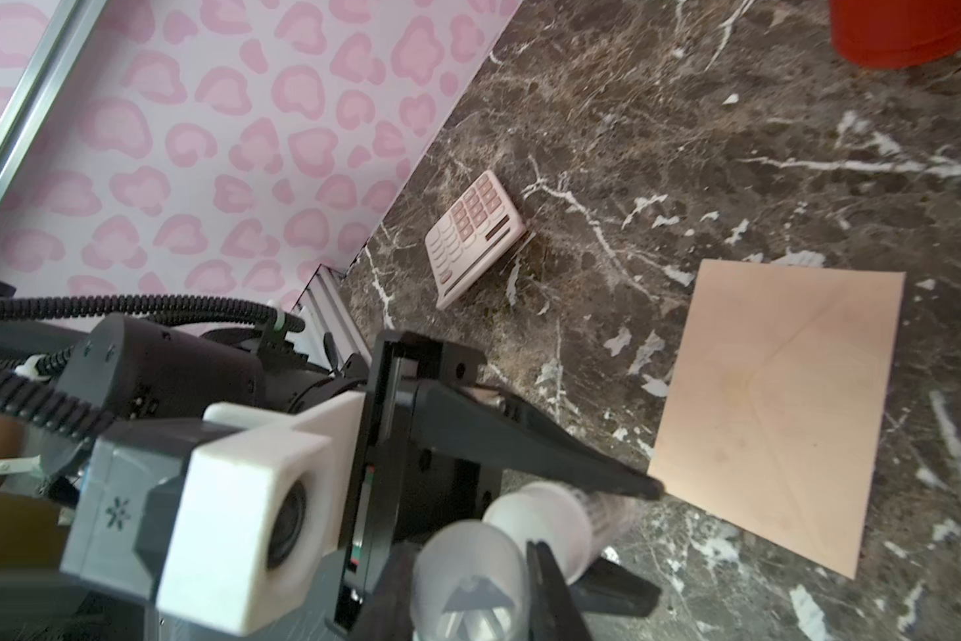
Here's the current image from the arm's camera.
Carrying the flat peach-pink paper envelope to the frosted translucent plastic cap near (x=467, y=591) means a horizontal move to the left in the frame.
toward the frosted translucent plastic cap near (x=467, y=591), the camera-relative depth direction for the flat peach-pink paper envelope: closer
